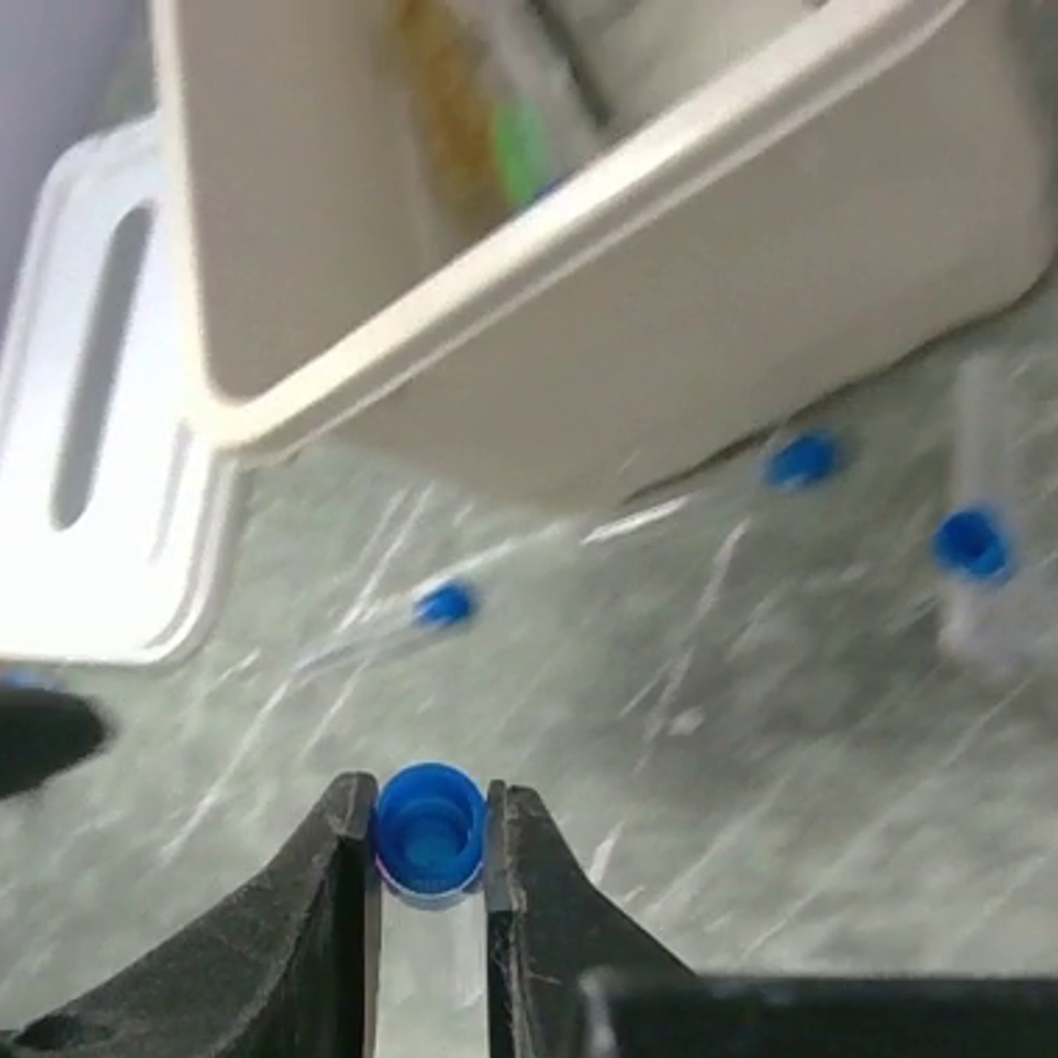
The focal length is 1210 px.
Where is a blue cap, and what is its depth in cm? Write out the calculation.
Pixel: (430, 800)
Endpoints: (427, 764), (427, 906)
Size in the image = 906 − 764 = 142 px
Physical size ≈ 1.6 cm
Depth = focal length × physical size ÷ size in the image = 1210 × 1.6 ÷ 142 = 13.6 cm
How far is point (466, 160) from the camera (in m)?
0.43
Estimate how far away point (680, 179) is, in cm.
23.1
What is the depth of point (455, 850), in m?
0.14
